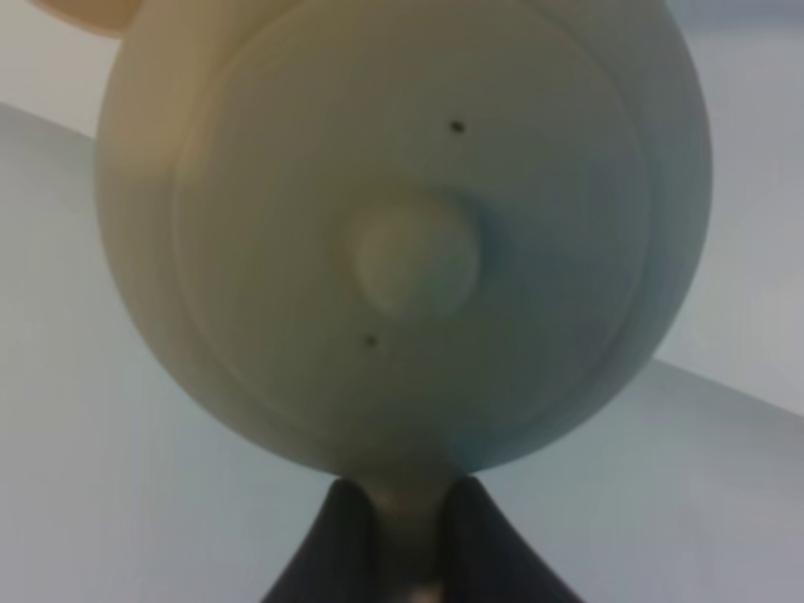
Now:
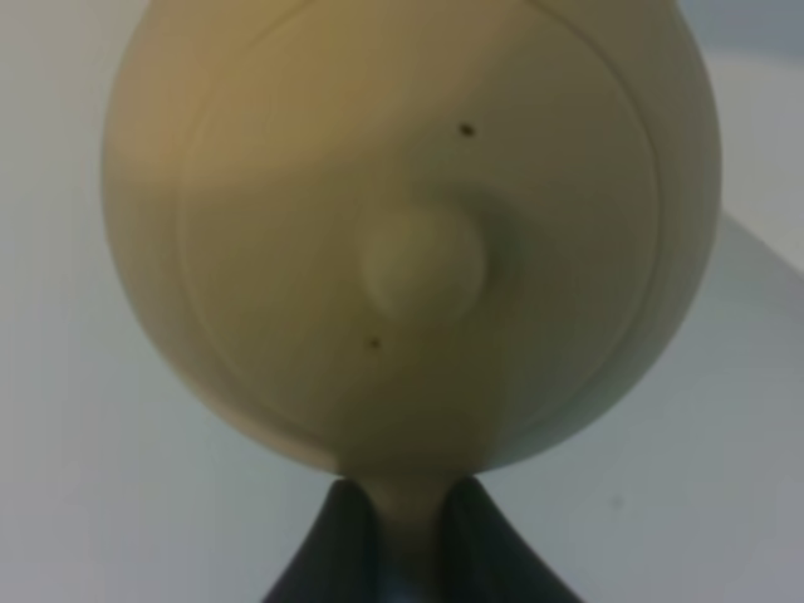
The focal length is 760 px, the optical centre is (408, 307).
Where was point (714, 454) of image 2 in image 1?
hidden
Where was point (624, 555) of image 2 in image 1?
hidden
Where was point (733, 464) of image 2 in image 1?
hidden
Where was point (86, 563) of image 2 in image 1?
out of view
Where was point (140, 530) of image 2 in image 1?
out of view
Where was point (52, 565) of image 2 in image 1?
out of view
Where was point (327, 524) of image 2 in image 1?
on the gripper
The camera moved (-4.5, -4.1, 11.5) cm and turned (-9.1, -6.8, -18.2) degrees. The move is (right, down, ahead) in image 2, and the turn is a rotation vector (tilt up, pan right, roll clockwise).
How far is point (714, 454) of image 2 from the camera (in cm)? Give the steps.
Same point in image 1: hidden, so can't triangulate
Depth ≈ 28.6 cm
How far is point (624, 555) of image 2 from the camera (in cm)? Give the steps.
Same point in image 1: hidden, so can't triangulate
Depth ≈ 29.1 cm
